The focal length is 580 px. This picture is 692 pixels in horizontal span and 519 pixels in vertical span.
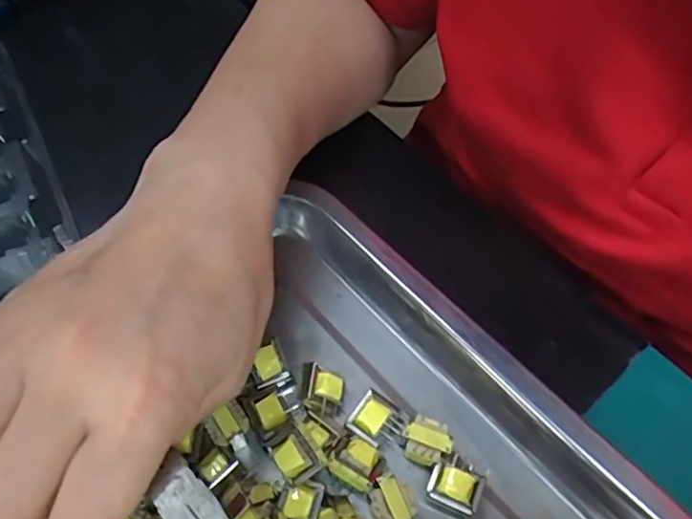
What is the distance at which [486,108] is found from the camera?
28.6 cm

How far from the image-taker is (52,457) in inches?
5.96

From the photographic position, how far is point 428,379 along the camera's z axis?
26.2 cm

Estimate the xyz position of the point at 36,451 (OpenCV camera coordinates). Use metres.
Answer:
(-0.082, 0.051, 0.151)

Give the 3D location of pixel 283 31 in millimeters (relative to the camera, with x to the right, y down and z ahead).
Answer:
(-29, -107, 270)

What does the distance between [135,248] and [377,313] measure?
12.9 centimetres

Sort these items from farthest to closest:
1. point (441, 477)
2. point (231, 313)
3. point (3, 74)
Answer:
point (3, 74) → point (441, 477) → point (231, 313)

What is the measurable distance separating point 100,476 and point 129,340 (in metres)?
0.036

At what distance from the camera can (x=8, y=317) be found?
170mm

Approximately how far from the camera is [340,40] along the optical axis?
0.284m

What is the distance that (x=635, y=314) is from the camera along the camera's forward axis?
0.328m

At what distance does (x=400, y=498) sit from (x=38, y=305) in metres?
0.144

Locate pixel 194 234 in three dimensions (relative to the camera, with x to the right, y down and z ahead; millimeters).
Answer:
(-50, -8, 189)

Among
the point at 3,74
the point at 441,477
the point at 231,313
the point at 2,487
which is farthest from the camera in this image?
the point at 3,74

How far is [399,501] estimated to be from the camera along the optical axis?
21.7cm

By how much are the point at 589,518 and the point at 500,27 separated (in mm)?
208

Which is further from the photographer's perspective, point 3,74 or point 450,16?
point 3,74

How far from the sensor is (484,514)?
0.756 feet

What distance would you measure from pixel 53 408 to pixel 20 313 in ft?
0.115

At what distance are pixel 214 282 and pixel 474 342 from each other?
12.2 centimetres

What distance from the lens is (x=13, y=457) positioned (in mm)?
151

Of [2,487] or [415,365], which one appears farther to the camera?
[415,365]

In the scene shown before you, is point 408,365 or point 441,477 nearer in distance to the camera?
point 441,477
